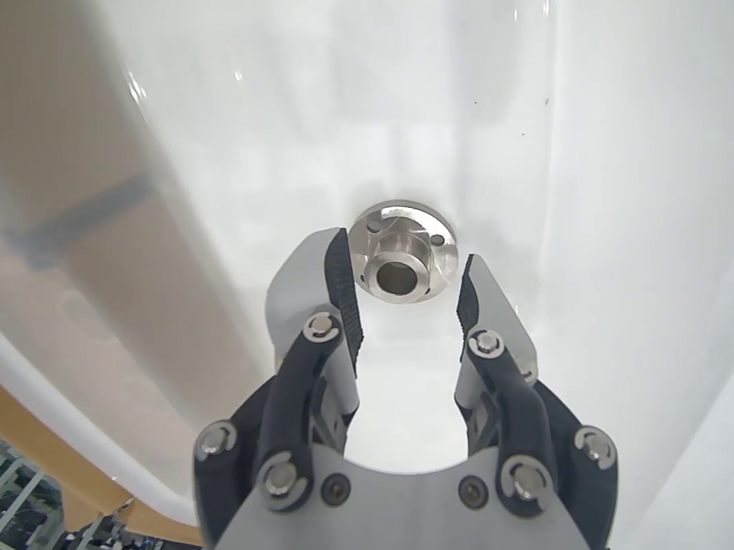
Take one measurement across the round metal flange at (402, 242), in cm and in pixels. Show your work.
Physical span ~ 4.6 cm
Edges: (397, 200), (410, 303)
Span in the image = sqrt((410 - 397)**2 + (303 - 200)**2) = 104 px
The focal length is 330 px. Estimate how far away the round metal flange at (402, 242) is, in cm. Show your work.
Distance = focal length * physical span / span in the image = 330 * 4.6 / 104 = 14.6 cm
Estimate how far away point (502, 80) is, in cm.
12.0
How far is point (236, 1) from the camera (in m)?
0.114
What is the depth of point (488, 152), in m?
0.135
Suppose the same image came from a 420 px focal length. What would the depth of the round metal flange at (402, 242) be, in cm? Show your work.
Distance = focal length * physical span / span in the image = 420 * 4.6 / 104 = 18.6 cm
